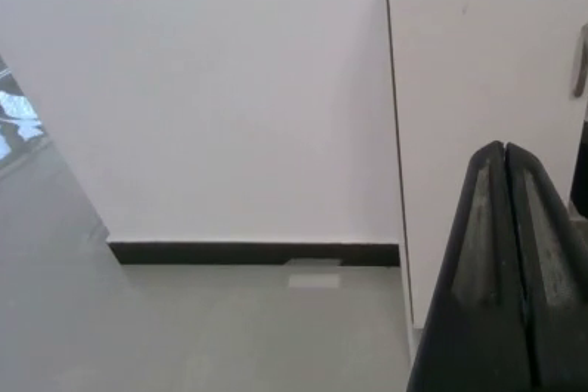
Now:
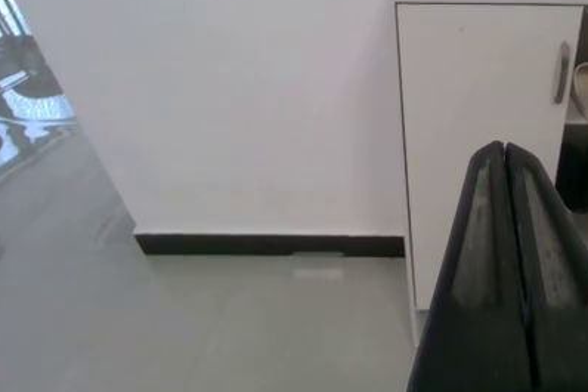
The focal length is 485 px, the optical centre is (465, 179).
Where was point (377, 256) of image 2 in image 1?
[373, 266]
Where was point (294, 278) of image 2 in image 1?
[283, 289]
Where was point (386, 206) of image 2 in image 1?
[381, 212]
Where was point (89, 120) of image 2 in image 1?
[53, 124]
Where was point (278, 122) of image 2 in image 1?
[262, 119]
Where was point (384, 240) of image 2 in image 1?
[380, 248]
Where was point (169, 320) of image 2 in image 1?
[145, 335]
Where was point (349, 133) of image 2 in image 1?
[341, 132]
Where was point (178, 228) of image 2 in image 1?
[158, 235]
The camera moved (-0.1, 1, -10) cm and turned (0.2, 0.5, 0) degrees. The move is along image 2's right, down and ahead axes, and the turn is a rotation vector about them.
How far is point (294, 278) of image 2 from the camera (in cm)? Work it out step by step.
Match in image 1: (283, 289)
Lens distortion: small
Without the rotation = (283, 289) rotated by (-0.2, -0.5, 0) degrees = (278, 291)
Shift in x = 278 − 294 = -16 px
Pixels from centre = 278 − 465 = -187 px
Depth = (focal length × move right − pixels from centre × move ahead) ÷ shift = (485 × (-0.1) − (-187) × (-10)) ÷ (-16) = (-48.5 − 1870) ÷ (-16) = -1918.5 ÷ (-16) = 119.9 cm
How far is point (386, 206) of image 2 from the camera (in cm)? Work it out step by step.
Match in image 1: (381, 212)
Lens distortion: small
Without the rotation = (381, 212) rotated by (-0.2, -0.5, 0) degrees = (377, 214)
Shift in x = 377 − 386 = -9 px, too small to triangulate
Depth ≈ 119.1 cm
